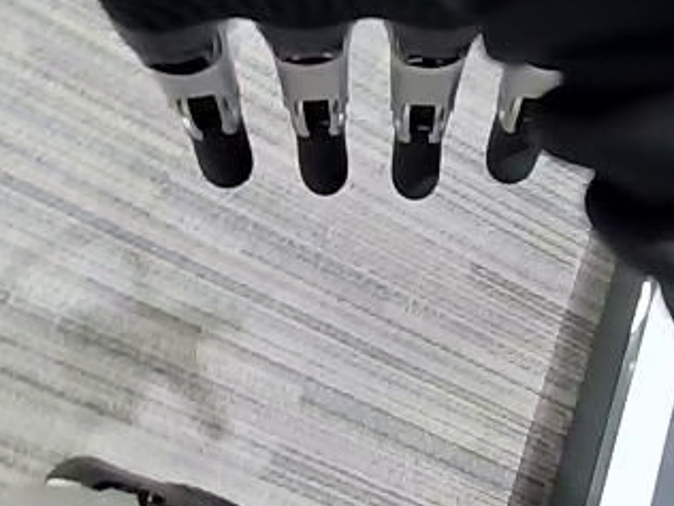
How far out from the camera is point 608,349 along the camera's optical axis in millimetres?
600

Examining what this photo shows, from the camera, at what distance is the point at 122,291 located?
0.588 metres

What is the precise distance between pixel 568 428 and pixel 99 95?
54.5 cm

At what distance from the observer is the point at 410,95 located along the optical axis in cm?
19.0

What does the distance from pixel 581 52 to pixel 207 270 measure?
0.547 m

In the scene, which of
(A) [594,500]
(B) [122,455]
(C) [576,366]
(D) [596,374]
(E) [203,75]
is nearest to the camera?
(E) [203,75]

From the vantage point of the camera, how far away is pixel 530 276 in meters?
0.677

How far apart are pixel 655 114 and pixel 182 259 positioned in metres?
0.555

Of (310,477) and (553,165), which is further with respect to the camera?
(553,165)

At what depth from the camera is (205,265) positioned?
1.994 feet

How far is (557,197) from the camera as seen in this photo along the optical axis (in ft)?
2.306

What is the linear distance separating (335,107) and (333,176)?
0.044m

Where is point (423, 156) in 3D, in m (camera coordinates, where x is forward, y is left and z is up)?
(0.228, -0.030, 0.033)

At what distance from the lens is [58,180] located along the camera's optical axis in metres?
0.595

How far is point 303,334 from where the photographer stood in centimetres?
61.5

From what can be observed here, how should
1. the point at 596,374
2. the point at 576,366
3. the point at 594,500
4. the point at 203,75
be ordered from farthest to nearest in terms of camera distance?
1. the point at 576,366
2. the point at 596,374
3. the point at 594,500
4. the point at 203,75

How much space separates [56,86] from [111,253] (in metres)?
0.156

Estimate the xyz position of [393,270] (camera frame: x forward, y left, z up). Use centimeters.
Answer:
(64.6, -5.6, -1.7)

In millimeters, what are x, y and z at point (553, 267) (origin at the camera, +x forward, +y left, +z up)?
(686, -231, -16)

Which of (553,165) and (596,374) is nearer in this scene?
(596,374)

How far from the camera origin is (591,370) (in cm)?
63.9

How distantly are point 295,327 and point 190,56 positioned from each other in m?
0.465

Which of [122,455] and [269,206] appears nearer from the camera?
[122,455]
